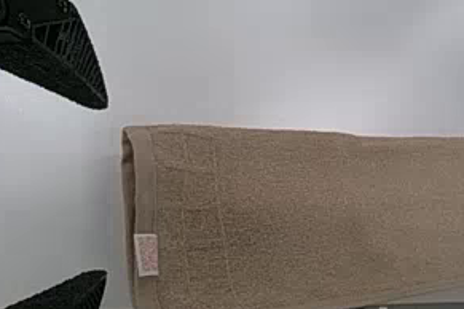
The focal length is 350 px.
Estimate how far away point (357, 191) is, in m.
0.341
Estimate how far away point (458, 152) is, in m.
0.414
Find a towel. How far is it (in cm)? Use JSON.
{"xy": [302, 215], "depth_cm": 30.7}
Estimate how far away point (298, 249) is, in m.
0.291
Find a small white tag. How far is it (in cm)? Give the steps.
Pixel: (147, 255)
Edges: (145, 234), (147, 275)
Size in the image = sqrt((147 - 145)**2 + (275 - 234)**2) = 41 px
Physical size ~ 3.0 cm
Depth = focal length * physical size / size in the image = 350 * 3.0 / 41 = 25.6 cm
